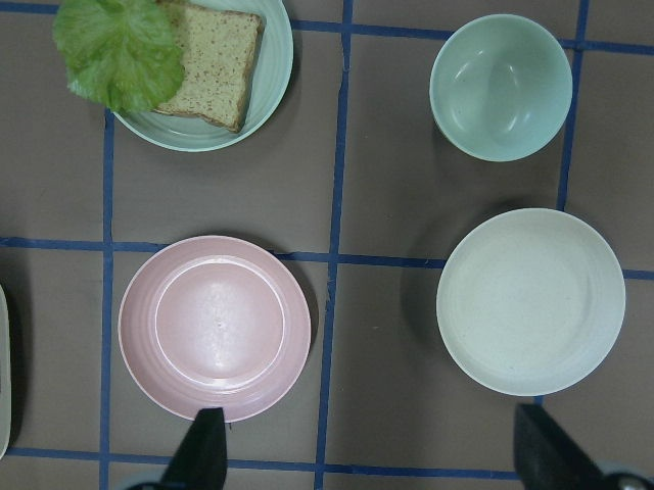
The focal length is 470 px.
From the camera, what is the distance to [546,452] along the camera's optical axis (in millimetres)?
125

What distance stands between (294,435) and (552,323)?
1.026ft

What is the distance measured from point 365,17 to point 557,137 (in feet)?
0.787

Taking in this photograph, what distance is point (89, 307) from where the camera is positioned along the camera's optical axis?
1.699 feet

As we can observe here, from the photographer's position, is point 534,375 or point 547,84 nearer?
point 547,84

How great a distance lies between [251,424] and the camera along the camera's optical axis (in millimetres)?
535

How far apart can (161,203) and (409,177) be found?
267 millimetres

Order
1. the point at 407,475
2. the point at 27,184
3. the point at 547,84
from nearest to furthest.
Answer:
the point at 547,84
the point at 27,184
the point at 407,475

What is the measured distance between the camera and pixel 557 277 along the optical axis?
0.515 metres

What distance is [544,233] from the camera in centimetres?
50.2

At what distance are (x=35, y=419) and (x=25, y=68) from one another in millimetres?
381

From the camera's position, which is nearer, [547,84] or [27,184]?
[547,84]

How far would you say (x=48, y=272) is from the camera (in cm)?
51.3

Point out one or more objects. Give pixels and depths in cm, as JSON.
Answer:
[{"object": "pink plate", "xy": [214, 326], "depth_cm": 52.1}, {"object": "cream plate", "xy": [531, 301], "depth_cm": 51.8}]

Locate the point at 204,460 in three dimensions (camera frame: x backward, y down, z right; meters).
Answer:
(-0.124, 0.056, -0.033)

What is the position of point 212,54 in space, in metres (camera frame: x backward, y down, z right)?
(-0.471, -0.191, -0.117)

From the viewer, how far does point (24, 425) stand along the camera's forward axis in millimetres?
529

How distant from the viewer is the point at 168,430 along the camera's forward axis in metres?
0.534
